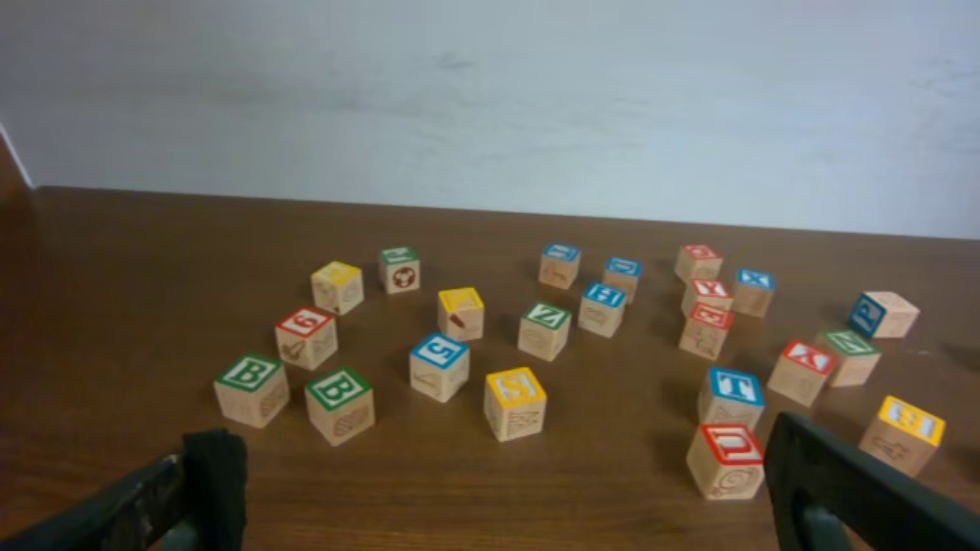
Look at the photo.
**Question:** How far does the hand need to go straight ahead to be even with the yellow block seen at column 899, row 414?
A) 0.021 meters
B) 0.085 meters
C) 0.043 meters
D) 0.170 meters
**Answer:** D

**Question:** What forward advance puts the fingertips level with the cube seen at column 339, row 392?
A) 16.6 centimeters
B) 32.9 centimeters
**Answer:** A

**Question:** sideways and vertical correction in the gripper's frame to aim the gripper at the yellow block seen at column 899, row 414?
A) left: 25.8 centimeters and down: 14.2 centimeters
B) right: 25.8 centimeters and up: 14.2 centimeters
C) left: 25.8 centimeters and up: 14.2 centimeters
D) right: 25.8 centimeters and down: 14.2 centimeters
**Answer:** D

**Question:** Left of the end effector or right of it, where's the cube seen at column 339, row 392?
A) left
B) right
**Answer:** A

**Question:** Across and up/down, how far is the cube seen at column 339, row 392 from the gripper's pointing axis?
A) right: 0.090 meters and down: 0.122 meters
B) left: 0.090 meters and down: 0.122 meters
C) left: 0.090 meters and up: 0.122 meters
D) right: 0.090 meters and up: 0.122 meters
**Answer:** B

